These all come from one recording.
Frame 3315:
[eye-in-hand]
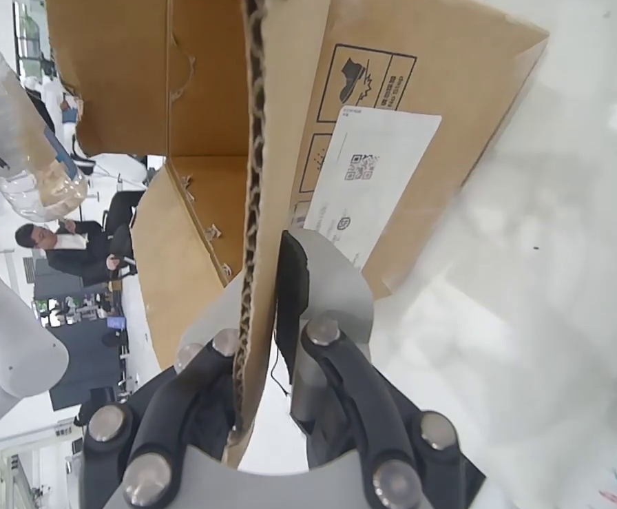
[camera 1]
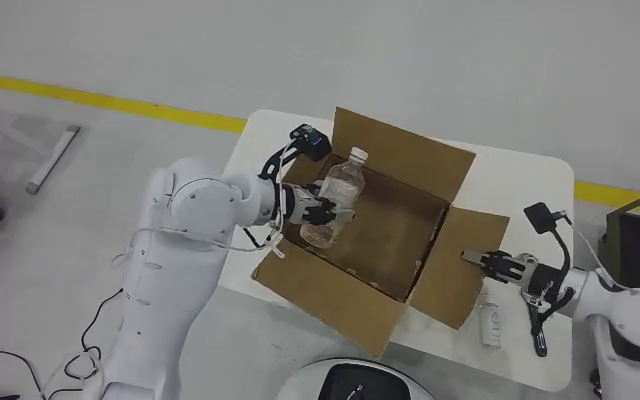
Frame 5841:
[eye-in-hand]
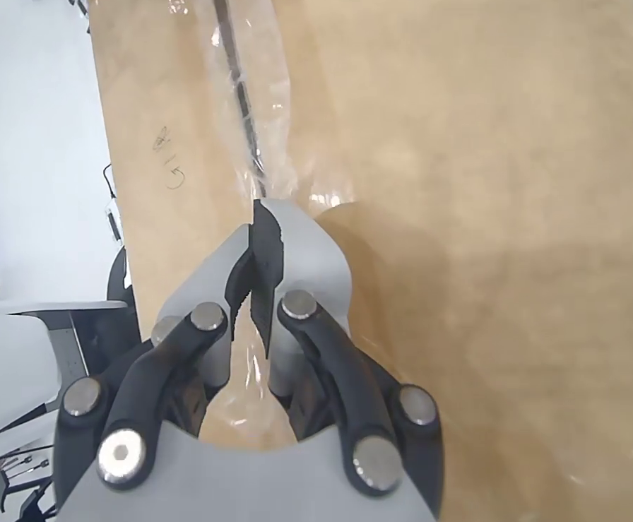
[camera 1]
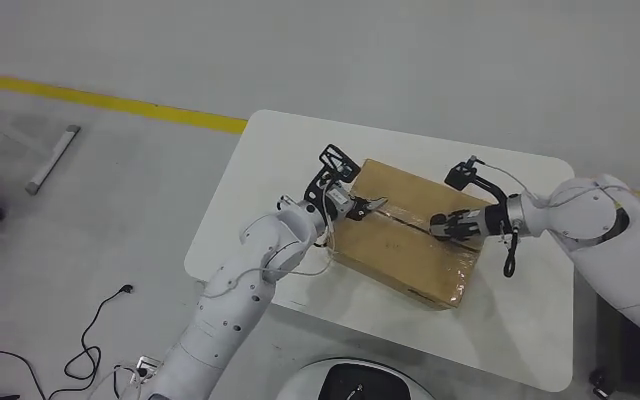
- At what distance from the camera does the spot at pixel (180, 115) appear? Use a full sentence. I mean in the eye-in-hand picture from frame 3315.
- The camera is separated from the spot at pixel (180, 115) by 35.5 cm.
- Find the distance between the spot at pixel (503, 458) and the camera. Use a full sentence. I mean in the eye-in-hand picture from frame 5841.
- The spot at pixel (503, 458) lies at roughly 10.7 cm from the camera.
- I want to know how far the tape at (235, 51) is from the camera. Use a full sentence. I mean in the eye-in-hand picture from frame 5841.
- The tape at (235, 51) is at a depth of 13.8 cm.
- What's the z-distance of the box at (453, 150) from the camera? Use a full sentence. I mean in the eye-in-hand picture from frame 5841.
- From where the picture was taken, the box at (453, 150) is about 10.3 cm away.
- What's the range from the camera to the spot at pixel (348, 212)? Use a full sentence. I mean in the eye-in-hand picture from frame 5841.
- The spot at pixel (348, 212) appears at a camera distance of 12.3 cm.
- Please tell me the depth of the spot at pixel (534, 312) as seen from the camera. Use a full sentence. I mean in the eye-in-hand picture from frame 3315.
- The camera sees the spot at pixel (534, 312) at a depth of 24.8 cm.
